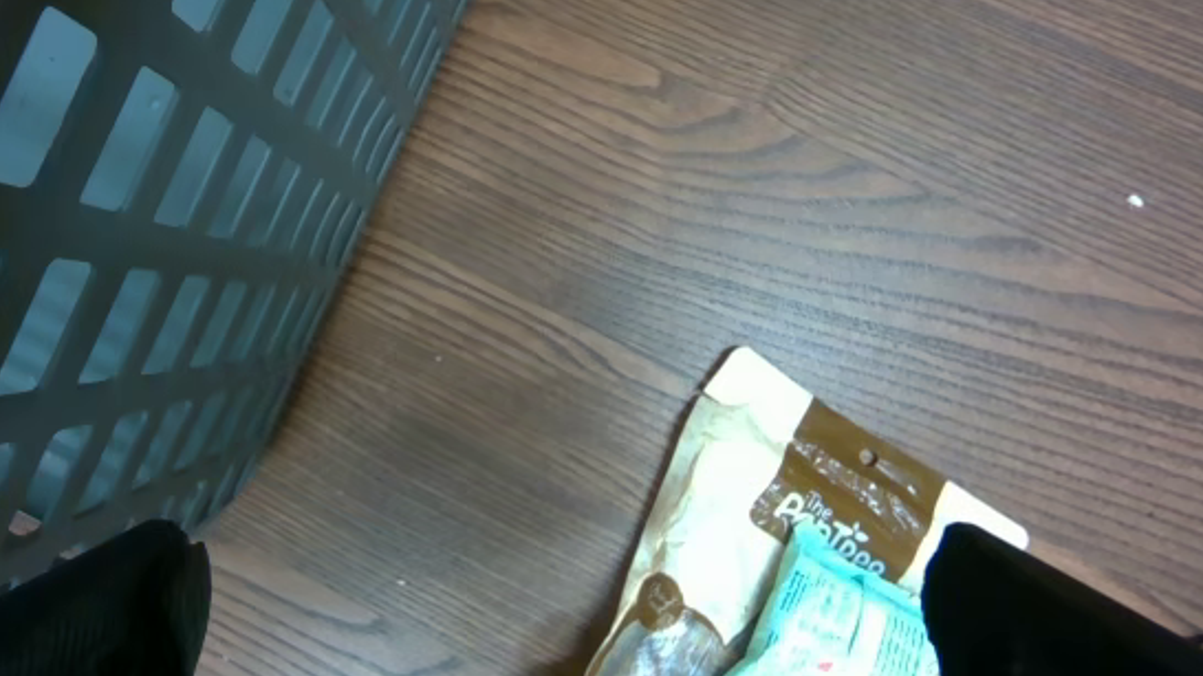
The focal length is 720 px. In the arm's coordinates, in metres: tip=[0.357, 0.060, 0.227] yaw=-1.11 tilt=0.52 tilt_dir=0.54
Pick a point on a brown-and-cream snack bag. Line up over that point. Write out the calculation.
Brown-and-cream snack bag: at (781, 465)
Spot straight below the gripper: (560, 417)
Error right in the image ≈ 0.096 m
Error up in the image ≈ -0.019 m
Image right, in the arm's axes = (cos(yaw), sin(yaw)) = (cos(-1.11), sin(-1.11)) = (0.445, -0.896)
Image up, in the arm's axes = (-sin(yaw), cos(yaw)) = (0.896, 0.445)
Move = error right × image right + error up × image up = 0.096 × (0.445, -0.896) + (-0.019) × (0.896, 0.445) = (0.026, -0.094) m
Target = tip + move = (0.357, 0.060) + (0.026, -0.094) = (0.383, -0.034) m
Distance to move = √(0.026² + (-0.094)²) = 0.098 m
Lined up to begin with (within 0.02 m)? 0.098 ≥ 0.02, so no
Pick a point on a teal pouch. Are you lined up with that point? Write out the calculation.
Teal pouch: at (838, 644)
Spot straight below the gripper: (560, 417)
Error right in the image ≈ 0.110 m
Error up in the image ≈ -0.084 m
Image right, in the arm's axes = (cos(yaw), sin(yaw)) = (cos(-1.11), sin(-1.11)) = (0.445, -0.896)
Image up, in the arm's axes = (-sin(yaw), cos(yaw)) = (0.896, 0.445)
Move = error right × image right + error up × image up = 0.110 × (0.445, -0.896) + (-0.084) × (0.896, 0.445) = (-0.026, -0.136) m
Target = tip + move = (0.357, 0.060) + (-0.026, -0.136) = (0.331, -0.076) m
Distance to move = √((-0.026)² + (-0.136)²) = 0.138 m
Lined up (within 0.02 m)? 0.138 ≥ 0.02, so no
